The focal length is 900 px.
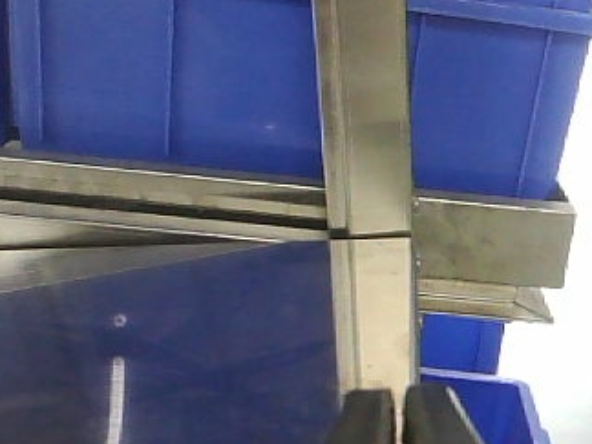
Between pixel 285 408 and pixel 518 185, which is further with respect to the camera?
pixel 518 185

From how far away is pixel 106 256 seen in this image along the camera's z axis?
2.160 ft

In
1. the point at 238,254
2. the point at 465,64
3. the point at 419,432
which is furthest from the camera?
the point at 465,64

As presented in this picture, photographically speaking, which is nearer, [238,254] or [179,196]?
[238,254]

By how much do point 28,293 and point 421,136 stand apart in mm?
320

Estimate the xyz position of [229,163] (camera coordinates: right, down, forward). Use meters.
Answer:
(-0.054, -0.048, 0.748)

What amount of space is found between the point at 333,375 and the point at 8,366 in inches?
7.06

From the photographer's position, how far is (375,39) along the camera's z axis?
602 mm

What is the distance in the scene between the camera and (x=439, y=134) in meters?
0.72

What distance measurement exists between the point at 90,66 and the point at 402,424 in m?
0.65

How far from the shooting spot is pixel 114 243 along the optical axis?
68.6 centimetres

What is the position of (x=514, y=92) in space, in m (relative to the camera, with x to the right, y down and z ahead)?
(0.174, -0.104, 0.706)

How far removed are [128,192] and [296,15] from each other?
0.19 m

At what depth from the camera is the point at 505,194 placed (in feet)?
2.42

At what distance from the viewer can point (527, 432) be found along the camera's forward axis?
1.14 m

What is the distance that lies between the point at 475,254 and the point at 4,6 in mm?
432

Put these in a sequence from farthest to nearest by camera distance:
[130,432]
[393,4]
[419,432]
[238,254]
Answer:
[238,254], [393,4], [130,432], [419,432]

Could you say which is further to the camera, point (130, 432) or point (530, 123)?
point (530, 123)

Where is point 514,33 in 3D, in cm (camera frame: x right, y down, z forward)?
(16.9, -14.7, 68.7)

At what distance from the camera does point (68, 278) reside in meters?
0.62

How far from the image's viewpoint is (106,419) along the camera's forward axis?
1.488ft

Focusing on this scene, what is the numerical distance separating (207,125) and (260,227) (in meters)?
0.10

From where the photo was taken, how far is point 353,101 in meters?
0.62
